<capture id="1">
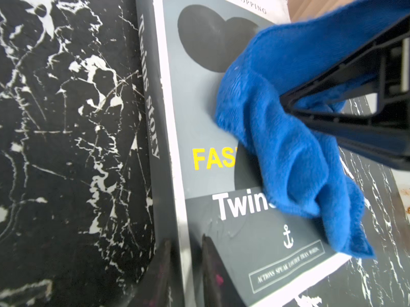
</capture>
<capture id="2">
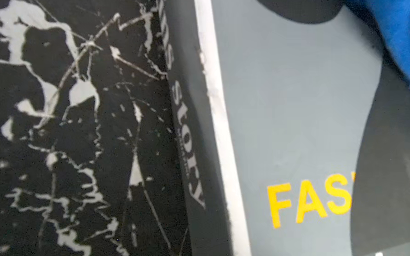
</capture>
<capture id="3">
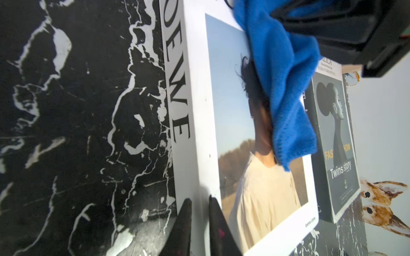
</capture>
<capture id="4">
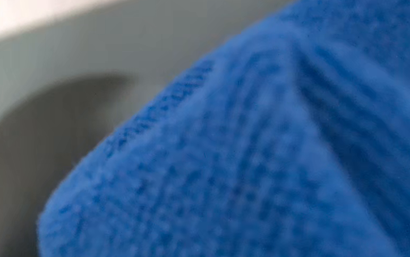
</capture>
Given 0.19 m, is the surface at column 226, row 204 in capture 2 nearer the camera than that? Yep.
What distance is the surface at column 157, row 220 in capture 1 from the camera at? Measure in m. The surface at column 157, row 220 in capture 1 is at a depth of 0.114 m.
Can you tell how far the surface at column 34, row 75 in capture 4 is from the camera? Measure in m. The depth of the surface at column 34, row 75 in capture 4 is 0.090 m.
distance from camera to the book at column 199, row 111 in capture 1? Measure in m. The image puts the book at column 199, row 111 in capture 1 at a depth of 0.130 m.
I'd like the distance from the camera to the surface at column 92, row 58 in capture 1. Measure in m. The camera is separated from the surface at column 92, row 58 in capture 1 by 0.118 m.
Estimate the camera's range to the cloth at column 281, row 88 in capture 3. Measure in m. From where the picture was taken, the cloth at column 281, row 88 in capture 3 is about 0.131 m away.
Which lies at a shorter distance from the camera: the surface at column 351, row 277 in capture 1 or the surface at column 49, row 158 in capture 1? In the depth comparison of the surface at column 351, row 277 in capture 1 and the surface at column 49, row 158 in capture 1, the closer one is the surface at column 49, row 158 in capture 1.
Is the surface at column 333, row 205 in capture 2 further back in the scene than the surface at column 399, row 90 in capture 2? Nope.
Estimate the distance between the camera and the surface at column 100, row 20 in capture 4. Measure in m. Relative to the camera, the surface at column 100, row 20 in capture 4 sits at a depth of 0.087 m.
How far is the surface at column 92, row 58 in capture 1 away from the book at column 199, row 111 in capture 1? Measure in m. Between the surface at column 92, row 58 in capture 1 and the book at column 199, row 111 in capture 1, the distance is 0.088 m.
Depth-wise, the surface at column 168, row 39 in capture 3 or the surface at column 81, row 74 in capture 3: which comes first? Checking the surface at column 168, row 39 in capture 3 against the surface at column 81, row 74 in capture 3, the one with less depth is the surface at column 81, row 74 in capture 3.
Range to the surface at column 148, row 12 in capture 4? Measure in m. The surface at column 148, row 12 in capture 4 is at a depth of 0.087 m.
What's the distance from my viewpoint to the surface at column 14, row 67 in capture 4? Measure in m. The range from the camera to the surface at column 14, row 67 in capture 4 is 0.089 m.
